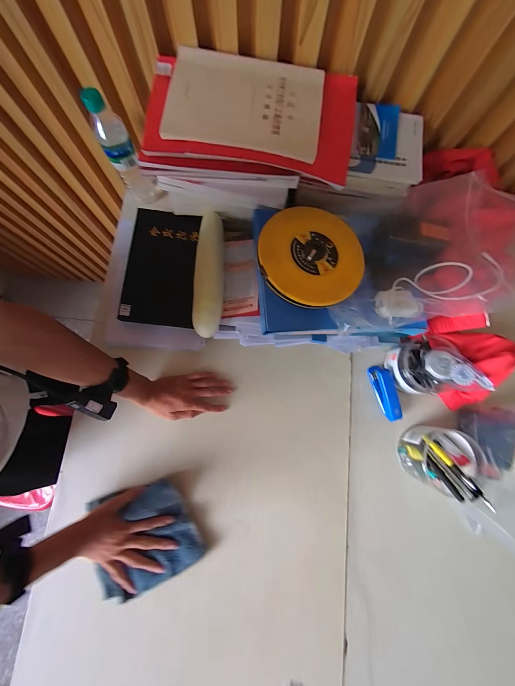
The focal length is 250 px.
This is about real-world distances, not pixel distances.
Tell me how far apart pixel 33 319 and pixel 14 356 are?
5.7 centimetres

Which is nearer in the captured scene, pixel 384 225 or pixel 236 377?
pixel 384 225

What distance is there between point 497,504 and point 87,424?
2.909 ft

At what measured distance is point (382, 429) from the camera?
58.9 cm

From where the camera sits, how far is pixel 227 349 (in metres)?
0.577

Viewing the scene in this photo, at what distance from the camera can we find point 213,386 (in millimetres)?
544

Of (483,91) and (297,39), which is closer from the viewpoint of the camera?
(297,39)

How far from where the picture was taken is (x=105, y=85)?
48.0 centimetres

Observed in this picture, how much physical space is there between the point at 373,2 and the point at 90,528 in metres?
0.963

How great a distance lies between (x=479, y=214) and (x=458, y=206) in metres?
0.057

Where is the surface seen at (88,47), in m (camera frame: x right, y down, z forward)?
(-0.291, -0.509, 0.430)

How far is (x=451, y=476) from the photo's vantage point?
47.2 centimetres

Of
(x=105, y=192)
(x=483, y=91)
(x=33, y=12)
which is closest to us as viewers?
(x=33, y=12)

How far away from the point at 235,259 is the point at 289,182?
0.191m

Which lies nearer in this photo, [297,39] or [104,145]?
[297,39]

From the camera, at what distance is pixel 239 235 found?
580 millimetres

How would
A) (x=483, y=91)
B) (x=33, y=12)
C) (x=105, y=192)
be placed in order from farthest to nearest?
(x=105, y=192), (x=483, y=91), (x=33, y=12)

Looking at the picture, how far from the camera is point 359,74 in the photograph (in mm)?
439

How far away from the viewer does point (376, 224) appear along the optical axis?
1.580ft

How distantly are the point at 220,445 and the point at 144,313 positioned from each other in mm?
387

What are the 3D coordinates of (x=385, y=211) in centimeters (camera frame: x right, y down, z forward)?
(25.9, -26.6, 50.4)

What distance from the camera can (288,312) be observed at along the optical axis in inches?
18.32

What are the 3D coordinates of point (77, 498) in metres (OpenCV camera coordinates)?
(-0.363, 0.314, 0.503)
